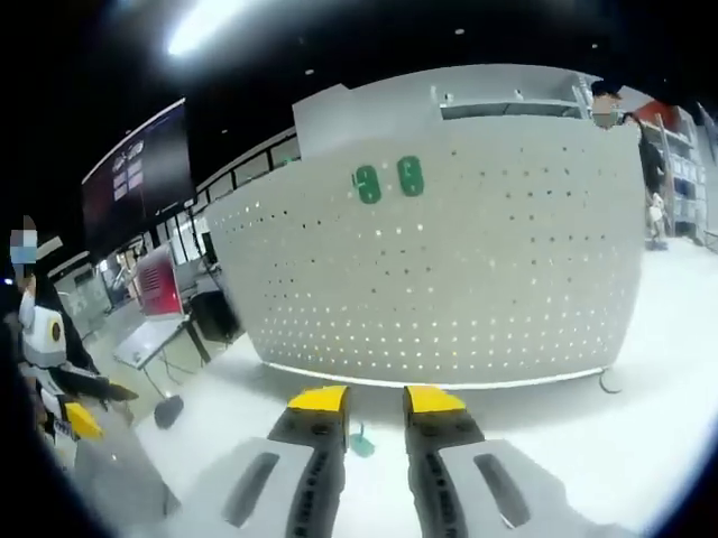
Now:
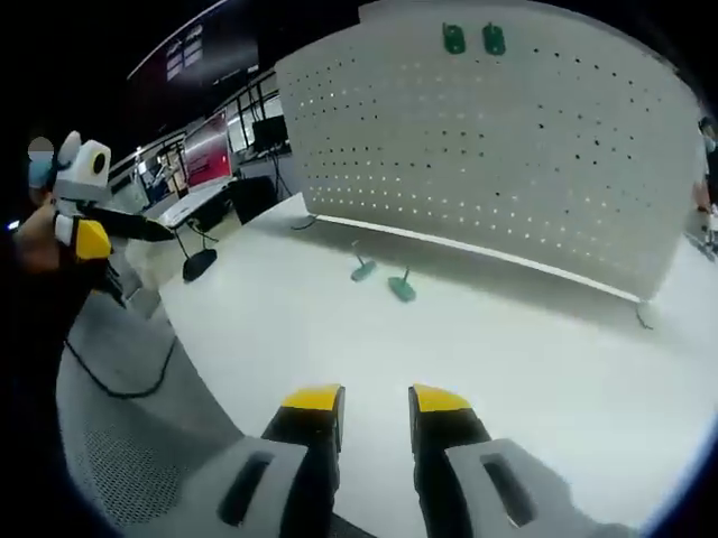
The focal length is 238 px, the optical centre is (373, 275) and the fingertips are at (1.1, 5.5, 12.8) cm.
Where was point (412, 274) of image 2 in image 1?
[367, 428]
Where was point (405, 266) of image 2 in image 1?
[360, 419]
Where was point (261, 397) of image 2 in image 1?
out of view
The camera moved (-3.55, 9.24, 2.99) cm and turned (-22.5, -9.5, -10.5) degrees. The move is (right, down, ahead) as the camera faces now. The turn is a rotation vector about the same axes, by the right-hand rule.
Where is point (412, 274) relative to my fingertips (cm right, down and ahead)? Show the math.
In image 1: (367, 428)
Lens distortion: too large to triangulate
Depth by eye ≈ 32.8 cm
Right of the camera = (x - centre x) × depth / focal length = (412 - 373) × 32.8 / 238 = 5.4 cm
Down from the camera = (y - centre y) × depth / focal length = (274 - 275) × 32.8 / 238 = -0.1 cm
Offset = (right, down, depth) - fingertips = (5.4, -0.1, 32.8) - (1.1, 5.5, 12.8) = (4.3, -5.6, 20.0) cm
Between the fingers? no
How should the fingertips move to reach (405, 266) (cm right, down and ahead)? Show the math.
In image 1: (360, 419)
Lens distortion: too large to triangulate
Depth by eye ≈ 34.2 cm
Right of the camera = (x - centre x) × depth / focal length = (405 - 373) × 34.2 / 238 = 4.6 cm
Down from the camera = (y - centre y) × depth / focal length = (266 - 275) × 34.2 / 238 = -1.3 cm
Offset = (right, down, depth) - fingertips = (4.6, -1.3, 34.2) - (1.1, 5.5, 12.8) = (3.5, -6.8, 21.4) cm
Between the fingers? no
